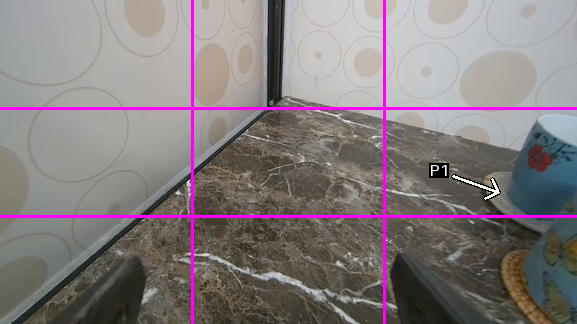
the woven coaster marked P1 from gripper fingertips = 41 cm
